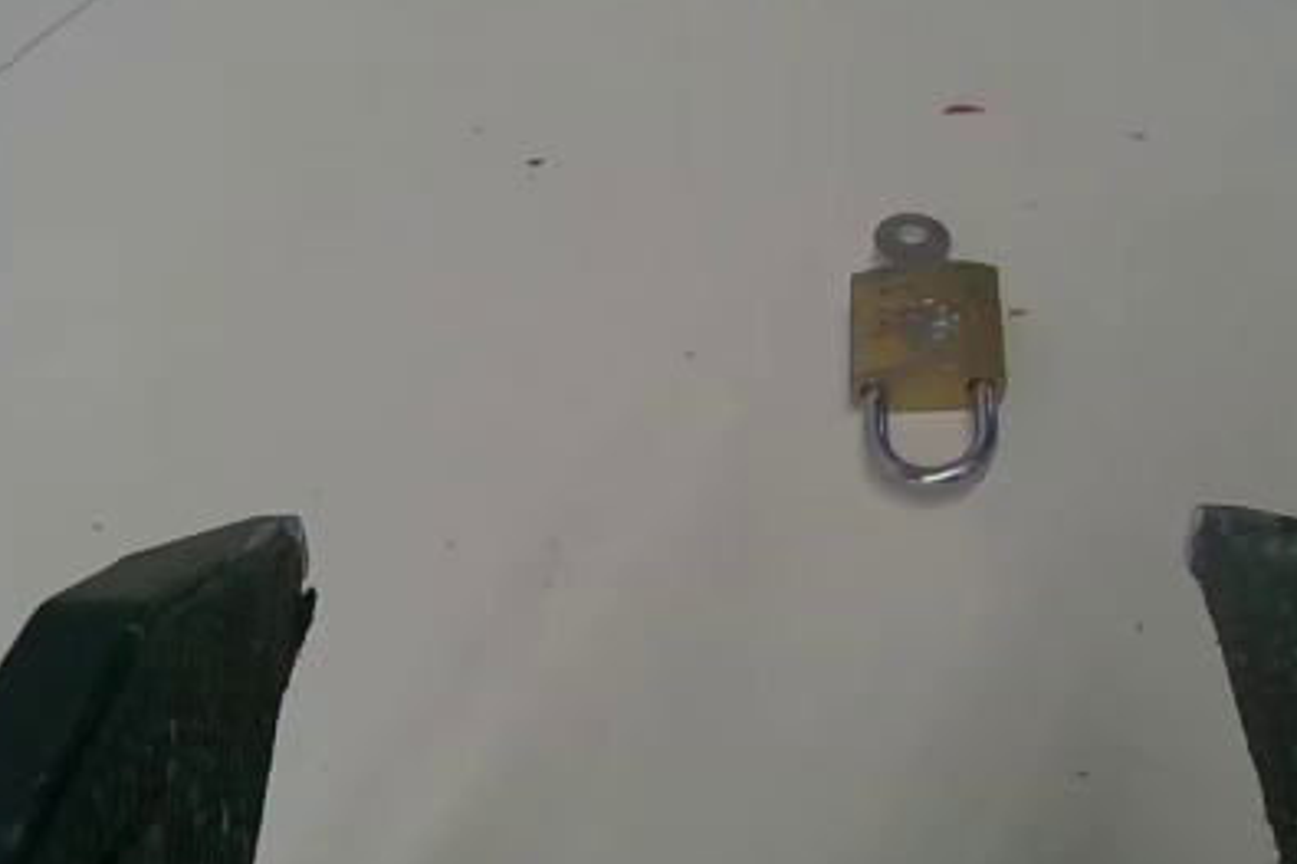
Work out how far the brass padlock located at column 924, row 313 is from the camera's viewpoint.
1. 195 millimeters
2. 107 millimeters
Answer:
1
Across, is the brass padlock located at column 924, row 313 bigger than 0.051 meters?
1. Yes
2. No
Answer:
2
